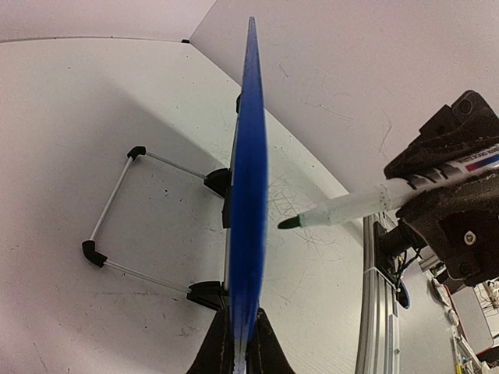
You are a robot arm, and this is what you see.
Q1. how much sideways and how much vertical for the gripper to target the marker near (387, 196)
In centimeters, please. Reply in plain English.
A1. Shift 4.4 cm right and 5.1 cm up.

